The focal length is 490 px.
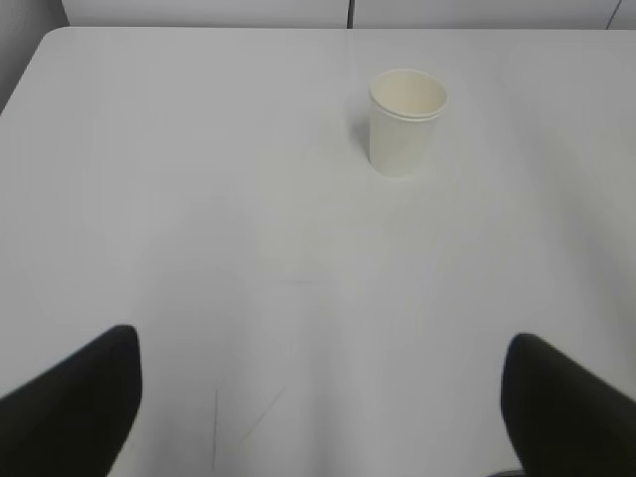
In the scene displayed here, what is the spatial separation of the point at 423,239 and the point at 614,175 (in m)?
0.225

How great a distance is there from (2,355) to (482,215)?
398mm

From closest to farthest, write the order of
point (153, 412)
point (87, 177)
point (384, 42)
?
point (153, 412)
point (87, 177)
point (384, 42)

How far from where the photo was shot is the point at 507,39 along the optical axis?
676 mm

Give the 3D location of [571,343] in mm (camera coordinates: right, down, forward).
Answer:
(187, 88, 366)

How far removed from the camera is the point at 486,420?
0.325 m

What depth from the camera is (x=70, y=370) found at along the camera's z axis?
88mm

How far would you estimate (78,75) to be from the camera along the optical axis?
22.64 inches

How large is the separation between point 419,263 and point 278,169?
6.63 inches

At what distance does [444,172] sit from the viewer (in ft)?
1.601

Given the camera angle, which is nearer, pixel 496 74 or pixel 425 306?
pixel 425 306

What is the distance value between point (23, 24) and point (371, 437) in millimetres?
653

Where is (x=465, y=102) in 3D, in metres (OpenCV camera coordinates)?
(0.169, -0.143, 0.571)

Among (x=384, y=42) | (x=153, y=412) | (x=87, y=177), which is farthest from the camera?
(x=384, y=42)

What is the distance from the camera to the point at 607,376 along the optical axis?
35.0 cm

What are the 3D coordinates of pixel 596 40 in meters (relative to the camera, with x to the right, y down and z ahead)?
(0.384, -0.258, 0.685)

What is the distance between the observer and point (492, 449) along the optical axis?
31.3 centimetres

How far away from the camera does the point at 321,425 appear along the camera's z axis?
12.51 inches

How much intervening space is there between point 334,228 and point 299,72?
0.257 m

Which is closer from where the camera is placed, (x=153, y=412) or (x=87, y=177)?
(x=153, y=412)

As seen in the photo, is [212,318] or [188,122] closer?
[212,318]

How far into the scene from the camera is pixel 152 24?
0.676m

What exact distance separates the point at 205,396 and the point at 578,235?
344mm
